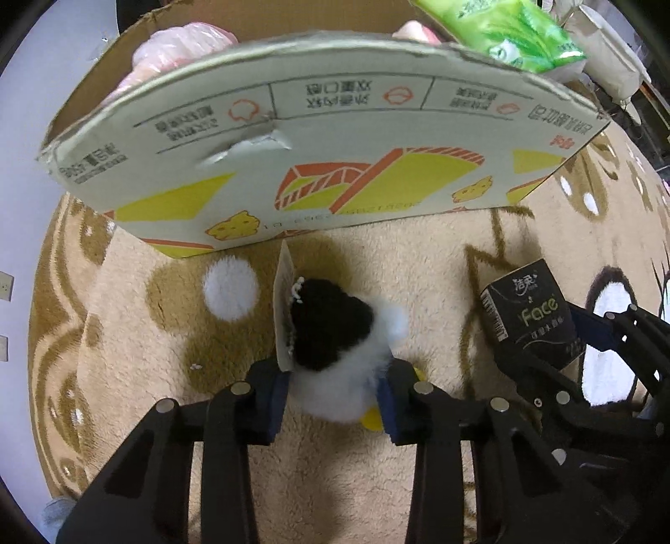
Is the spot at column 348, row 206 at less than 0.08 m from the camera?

no

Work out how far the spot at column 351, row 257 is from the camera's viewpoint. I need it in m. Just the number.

0.136

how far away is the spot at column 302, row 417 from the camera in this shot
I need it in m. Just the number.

0.112

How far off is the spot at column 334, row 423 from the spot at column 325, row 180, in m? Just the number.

0.110

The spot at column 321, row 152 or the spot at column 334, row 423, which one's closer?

spot at column 321, row 152

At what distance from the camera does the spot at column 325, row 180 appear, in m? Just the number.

0.088

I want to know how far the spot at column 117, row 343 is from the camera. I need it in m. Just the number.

0.115

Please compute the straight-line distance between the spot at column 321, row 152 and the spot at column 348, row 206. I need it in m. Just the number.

0.042

